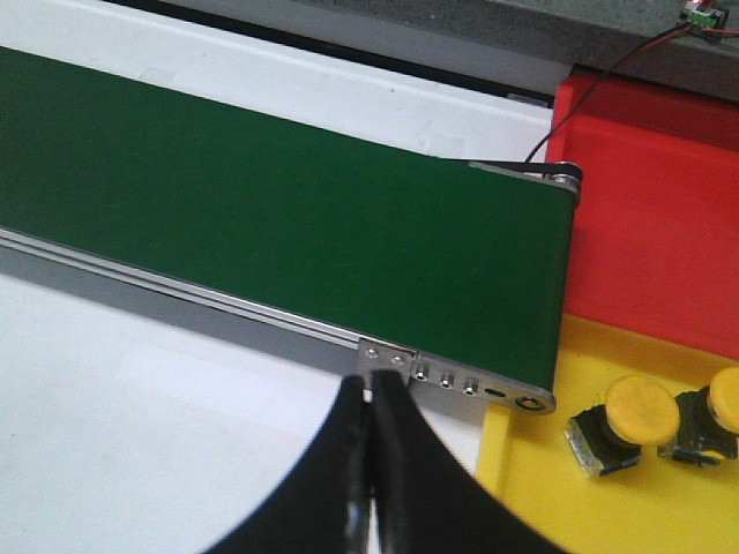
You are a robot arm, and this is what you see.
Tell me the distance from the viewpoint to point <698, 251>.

about 0.453 metres

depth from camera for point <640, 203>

about 0.477 metres

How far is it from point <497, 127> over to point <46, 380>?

about 0.411 metres

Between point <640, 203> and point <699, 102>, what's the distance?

about 0.104 metres

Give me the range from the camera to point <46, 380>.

about 0.374 metres

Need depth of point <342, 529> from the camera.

about 0.064 metres

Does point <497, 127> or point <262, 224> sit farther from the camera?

point <497, 127>

